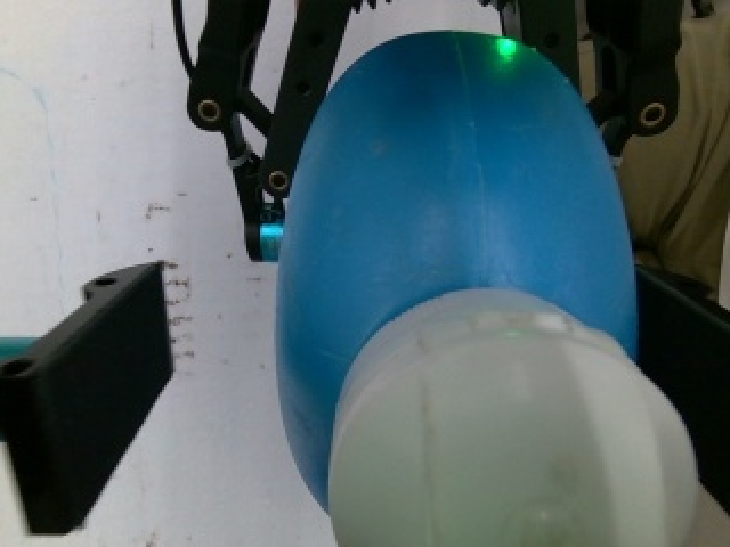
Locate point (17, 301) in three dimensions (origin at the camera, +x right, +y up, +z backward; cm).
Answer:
(-21.0, -1.7, -28.7)

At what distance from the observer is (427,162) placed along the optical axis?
7.0 cm

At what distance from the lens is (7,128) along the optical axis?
277mm

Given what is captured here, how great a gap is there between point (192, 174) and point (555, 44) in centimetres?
23.8

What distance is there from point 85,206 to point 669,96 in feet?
0.957

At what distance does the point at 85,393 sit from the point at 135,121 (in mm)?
237

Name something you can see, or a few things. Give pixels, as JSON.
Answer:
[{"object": "white cap", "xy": [507, 431]}]

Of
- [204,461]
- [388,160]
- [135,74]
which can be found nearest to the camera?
[388,160]

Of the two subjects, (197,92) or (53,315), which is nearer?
(197,92)

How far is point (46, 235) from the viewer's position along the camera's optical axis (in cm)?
28.4

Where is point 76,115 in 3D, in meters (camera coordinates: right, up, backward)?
(-0.167, 0.092, -0.278)

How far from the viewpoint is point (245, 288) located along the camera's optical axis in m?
0.292

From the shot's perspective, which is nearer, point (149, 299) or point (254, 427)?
point (149, 299)

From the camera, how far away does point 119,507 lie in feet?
0.992

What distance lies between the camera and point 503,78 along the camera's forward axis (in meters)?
0.075

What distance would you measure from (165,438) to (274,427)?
68mm

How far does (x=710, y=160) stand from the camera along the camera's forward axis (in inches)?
16.05

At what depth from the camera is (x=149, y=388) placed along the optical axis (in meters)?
0.113
